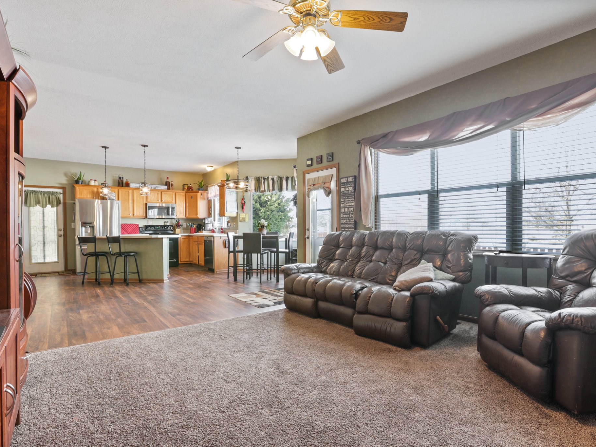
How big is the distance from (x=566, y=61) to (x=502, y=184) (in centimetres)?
119

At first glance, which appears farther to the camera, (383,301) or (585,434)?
(383,301)

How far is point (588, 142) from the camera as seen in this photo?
2.96m

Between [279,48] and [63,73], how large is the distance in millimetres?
2354

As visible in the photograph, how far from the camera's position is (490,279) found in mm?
3446

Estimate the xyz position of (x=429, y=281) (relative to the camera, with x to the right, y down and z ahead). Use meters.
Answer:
(1.15, 0.51, 3.02)

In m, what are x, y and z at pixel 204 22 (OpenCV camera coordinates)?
(-0.75, -1.61, 2.82)

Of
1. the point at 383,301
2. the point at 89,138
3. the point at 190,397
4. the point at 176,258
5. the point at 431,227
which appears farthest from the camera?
the point at 176,258

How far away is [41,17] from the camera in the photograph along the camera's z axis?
2744 mm

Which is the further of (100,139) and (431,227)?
(100,139)

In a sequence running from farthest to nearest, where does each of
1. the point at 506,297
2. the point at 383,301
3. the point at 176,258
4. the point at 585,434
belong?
1. the point at 176,258
2. the point at 383,301
3. the point at 506,297
4. the point at 585,434

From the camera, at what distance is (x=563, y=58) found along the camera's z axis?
3046 millimetres

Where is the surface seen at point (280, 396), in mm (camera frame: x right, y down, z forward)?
(-105, 1041, 2106)

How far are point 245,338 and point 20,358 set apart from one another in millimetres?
1647

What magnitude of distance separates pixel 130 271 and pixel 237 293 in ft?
8.40

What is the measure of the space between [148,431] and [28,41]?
3.32m

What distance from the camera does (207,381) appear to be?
2341mm

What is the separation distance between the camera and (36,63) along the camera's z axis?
3.51 metres

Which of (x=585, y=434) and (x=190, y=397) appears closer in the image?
(x=585, y=434)

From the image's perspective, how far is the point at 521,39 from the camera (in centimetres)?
303

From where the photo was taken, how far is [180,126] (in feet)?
19.0

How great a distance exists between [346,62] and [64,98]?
3539 millimetres

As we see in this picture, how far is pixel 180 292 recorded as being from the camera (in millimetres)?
5629
